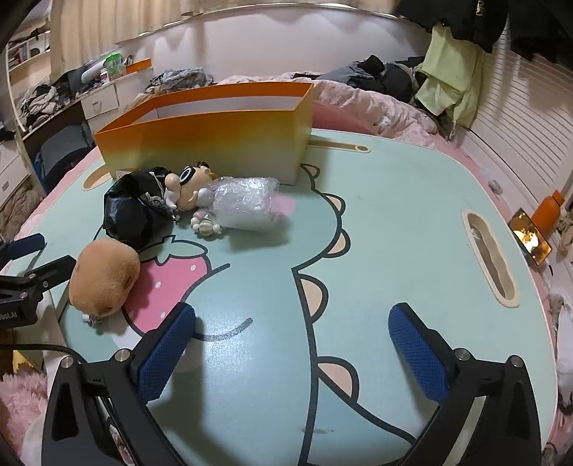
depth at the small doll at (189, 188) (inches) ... 6.0
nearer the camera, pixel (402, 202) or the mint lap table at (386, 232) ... mint lap table at (386, 232)
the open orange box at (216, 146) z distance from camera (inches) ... 7.0
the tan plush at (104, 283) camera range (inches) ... 3.8
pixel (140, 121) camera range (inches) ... 9.9
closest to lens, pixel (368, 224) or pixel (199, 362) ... pixel (199, 362)
